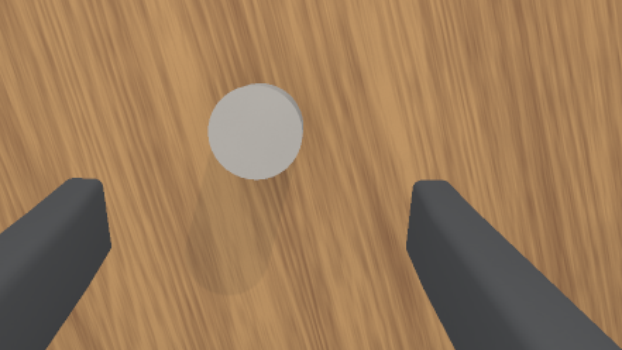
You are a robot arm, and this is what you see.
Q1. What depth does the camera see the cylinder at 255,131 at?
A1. The camera is separated from the cylinder at 255,131 by 7.2 inches.

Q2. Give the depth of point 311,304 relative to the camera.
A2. By my estimate, point 311,304 is 8.6 inches from the camera.

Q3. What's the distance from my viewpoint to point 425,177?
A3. From the viewpoint of this photo, point 425,177 is 8.1 inches away.

